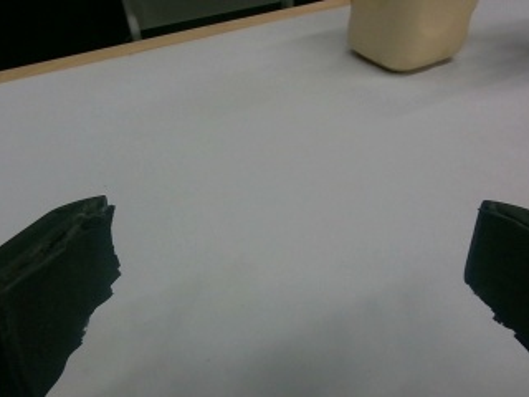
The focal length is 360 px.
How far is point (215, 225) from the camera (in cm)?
19.3
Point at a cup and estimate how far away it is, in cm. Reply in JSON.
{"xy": [410, 32], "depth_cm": 27.9}
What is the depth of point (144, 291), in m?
0.17
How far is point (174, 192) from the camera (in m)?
0.21
